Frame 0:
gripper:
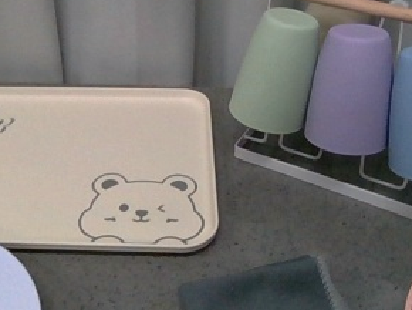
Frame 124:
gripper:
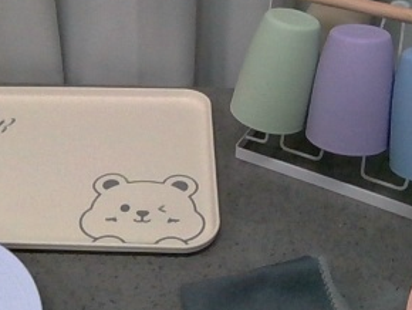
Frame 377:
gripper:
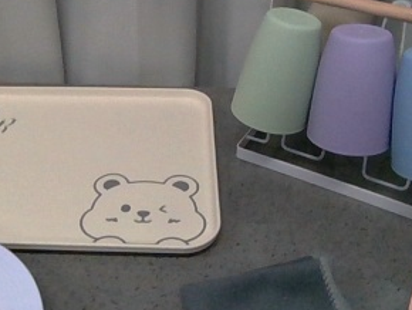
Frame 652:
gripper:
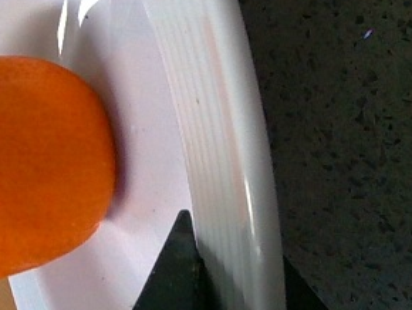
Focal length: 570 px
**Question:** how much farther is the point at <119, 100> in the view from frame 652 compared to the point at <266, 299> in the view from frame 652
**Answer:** 10.0 cm

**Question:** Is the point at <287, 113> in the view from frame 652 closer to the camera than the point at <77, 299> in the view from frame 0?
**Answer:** yes

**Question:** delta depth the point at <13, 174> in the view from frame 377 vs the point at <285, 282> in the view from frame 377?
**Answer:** 12.2 cm

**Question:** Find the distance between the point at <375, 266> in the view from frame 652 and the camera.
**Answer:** 14.5 cm

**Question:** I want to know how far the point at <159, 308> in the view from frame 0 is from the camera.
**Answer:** 45.7 cm

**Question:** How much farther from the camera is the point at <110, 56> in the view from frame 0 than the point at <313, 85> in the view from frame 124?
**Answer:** 17.1 cm

